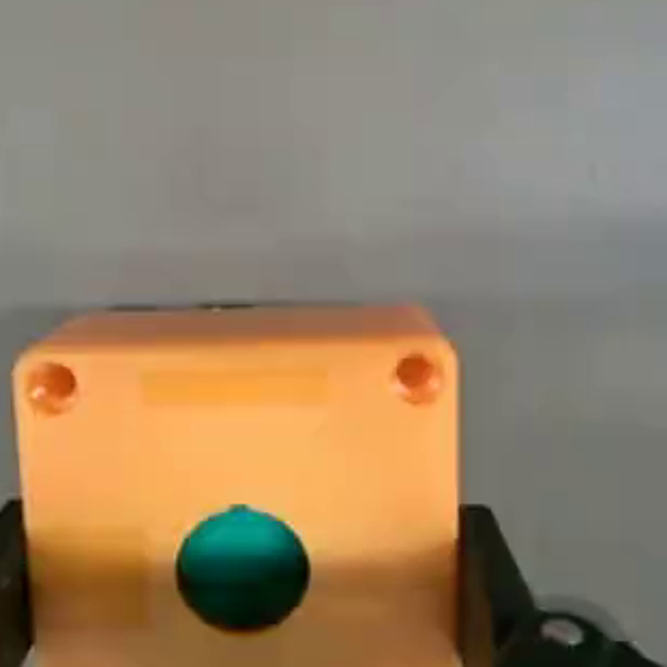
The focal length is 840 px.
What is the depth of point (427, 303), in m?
0.215
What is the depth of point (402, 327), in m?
0.154
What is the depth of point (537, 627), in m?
0.102
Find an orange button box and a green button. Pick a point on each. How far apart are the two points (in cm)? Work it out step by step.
Orange button box: pixel (236, 438), depth ~ 13.7 cm
Green button: pixel (241, 567), depth ~ 14.0 cm
Offset across the image ~ 2.3 cm
Depth offset = 14.0 - 13.7 = 0.3 cm
Total distance = sqrt(offset across the image**2 + depth offset**2) = sqrt(2.3**2 + 0.3**2) = 2.3 cm
